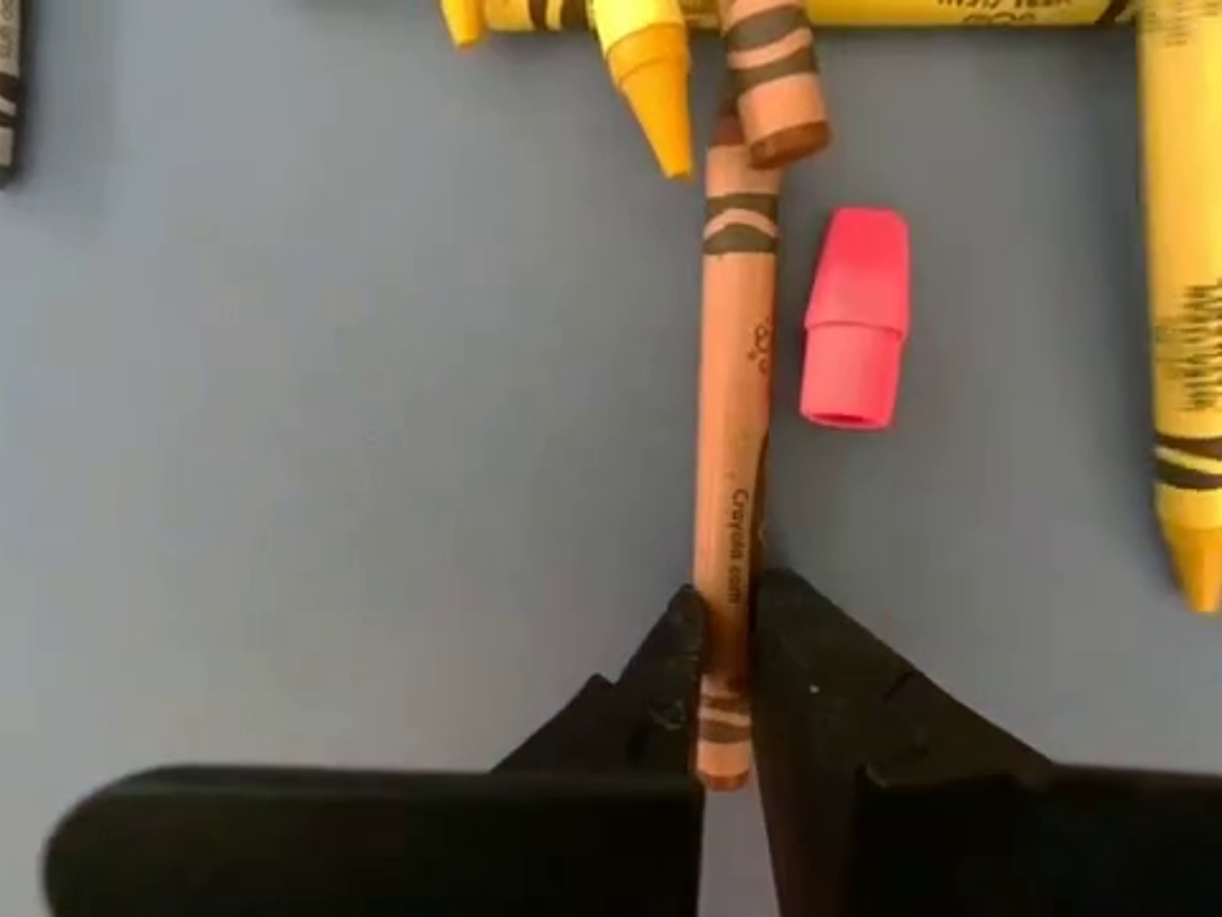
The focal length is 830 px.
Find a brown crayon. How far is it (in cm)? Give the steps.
Location: (739, 233)
Edge pixels: (721, 788), (744, 139)
Apparent span = √((744 - 721)² + (788 - 139)²) = 649 px
True span ≈ 7.3 cm
Distance from the camera = focal length · true span / apparent span = 830 · 7.3 / 649 = 9.3 cm
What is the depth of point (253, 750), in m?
0.116
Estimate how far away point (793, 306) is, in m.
0.095
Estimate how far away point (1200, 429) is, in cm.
8.8
